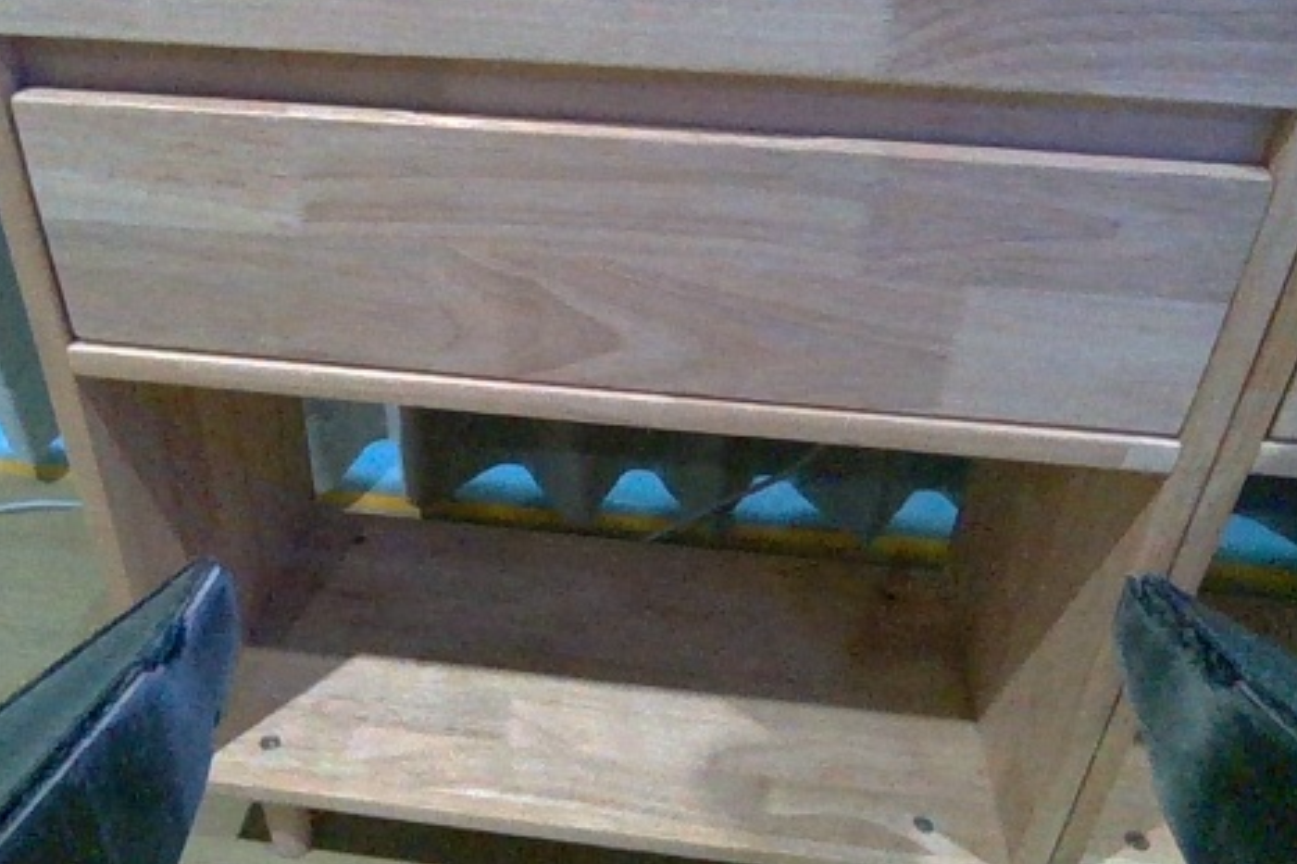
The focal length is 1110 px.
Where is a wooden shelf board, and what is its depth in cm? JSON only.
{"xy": [695, 704], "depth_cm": 78.4}
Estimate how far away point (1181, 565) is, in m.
0.535
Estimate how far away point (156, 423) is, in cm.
65.2
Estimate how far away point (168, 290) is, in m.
0.518
